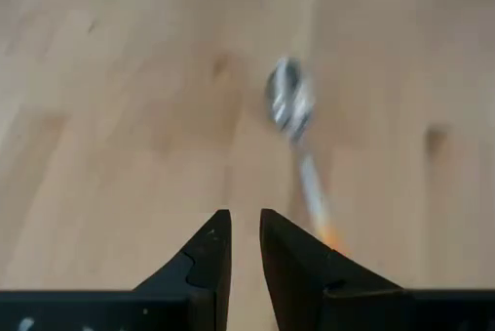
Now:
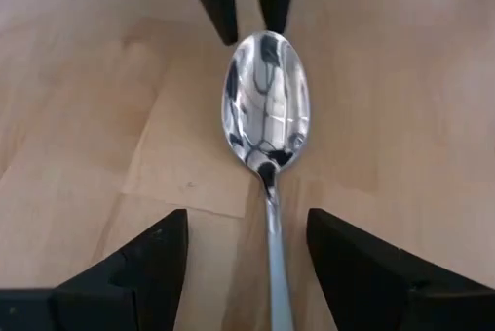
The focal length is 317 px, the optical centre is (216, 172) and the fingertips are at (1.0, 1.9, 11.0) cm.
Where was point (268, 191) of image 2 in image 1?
[297, 144]
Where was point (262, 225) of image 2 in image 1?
[296, 170]
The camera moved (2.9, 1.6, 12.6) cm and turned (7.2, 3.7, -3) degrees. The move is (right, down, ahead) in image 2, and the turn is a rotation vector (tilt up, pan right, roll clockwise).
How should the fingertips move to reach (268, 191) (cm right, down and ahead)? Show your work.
Same point in image 1: (297, 144)
Lens distortion: small
Corrected for the turn = (297, 144) rotated by (-7.2, -3.7, 3) degrees = (276, 188)
Parallax in x = 276 − 268 = 8 px, too small to triangulate
Depth by eye ≈ 10.3 cm
Right of the camera = (x − centre x) × depth ÷ focal length = (268 − 216) × 10.3 ÷ 317 = 1.7 cm
Down from the camera = (y − centre y) × depth ÷ focal length = (191 − 172) × 10.3 ÷ 317 = 0.6 cm
From the fingertips = (right, down, depth) − fingertips = (1.7, 0.6, 10.3) − (1.0, 1.9, 11.0) = (0.7, -1.3, -0.7) cm
Would the fingertips close on that exact spot? maybe
